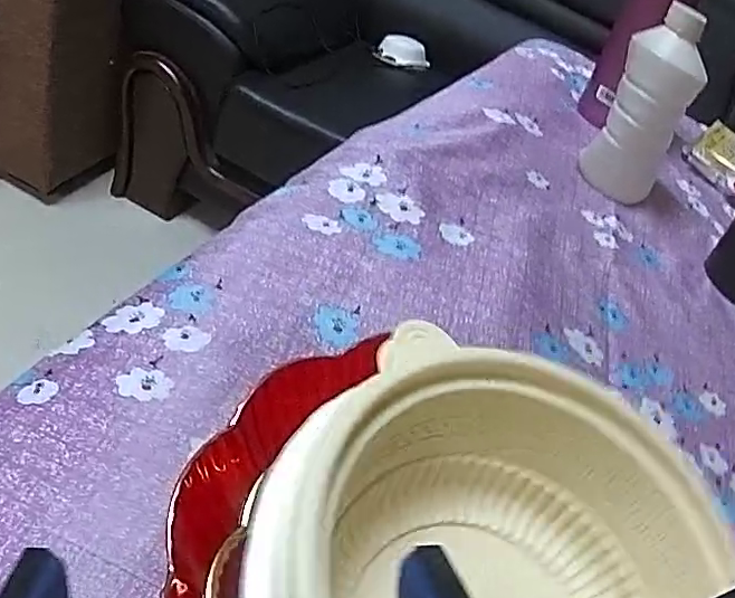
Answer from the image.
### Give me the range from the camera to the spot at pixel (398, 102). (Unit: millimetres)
around 1356 millimetres

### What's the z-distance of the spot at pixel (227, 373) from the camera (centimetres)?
around 27.1 centimetres

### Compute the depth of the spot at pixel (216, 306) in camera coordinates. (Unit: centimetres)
around 29.7 centimetres

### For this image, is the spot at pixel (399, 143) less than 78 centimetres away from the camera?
yes

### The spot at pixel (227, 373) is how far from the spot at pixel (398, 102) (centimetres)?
around 117.2 centimetres

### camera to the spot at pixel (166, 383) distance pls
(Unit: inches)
around 10.1 inches

